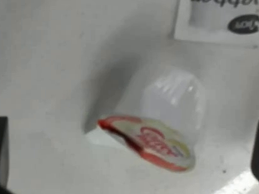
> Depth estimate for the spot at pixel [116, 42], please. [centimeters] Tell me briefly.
From the lens, the spot at pixel [116, 42] is about 17.4 centimeters away.
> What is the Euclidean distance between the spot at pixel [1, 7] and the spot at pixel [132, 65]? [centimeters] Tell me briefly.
The distance from the spot at pixel [1, 7] to the spot at pixel [132, 65] is 5.5 centimeters.
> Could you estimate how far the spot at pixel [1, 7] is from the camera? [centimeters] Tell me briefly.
Along the camera's viewing axis, the spot at pixel [1, 7] is 16.9 centimeters out.
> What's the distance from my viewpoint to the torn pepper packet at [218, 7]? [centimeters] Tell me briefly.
From the lens, the torn pepper packet at [218, 7] is about 17.0 centimeters away.
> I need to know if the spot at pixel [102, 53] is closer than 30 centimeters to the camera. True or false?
True.
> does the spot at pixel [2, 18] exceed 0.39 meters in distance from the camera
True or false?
False.
